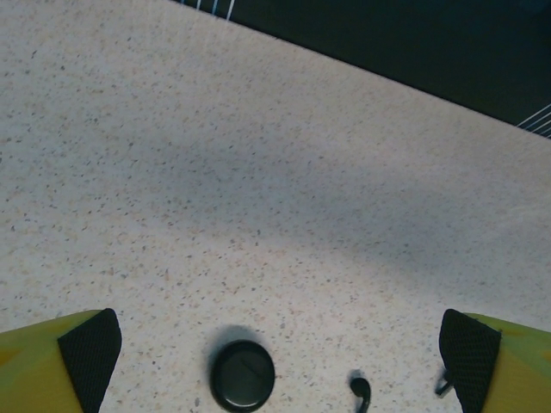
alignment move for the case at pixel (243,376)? 26 millimeters left and 142 millimeters down
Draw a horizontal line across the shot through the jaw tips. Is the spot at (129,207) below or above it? above
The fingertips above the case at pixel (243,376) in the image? yes
